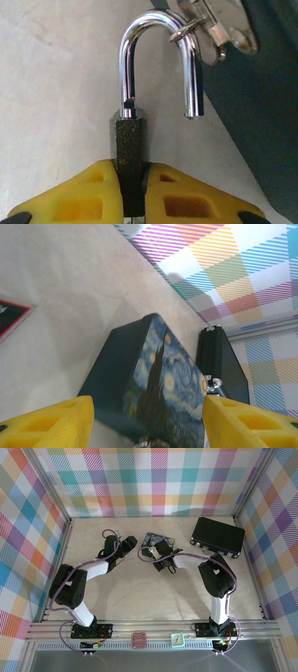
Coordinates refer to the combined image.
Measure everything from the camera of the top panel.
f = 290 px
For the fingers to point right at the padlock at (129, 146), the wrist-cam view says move up.
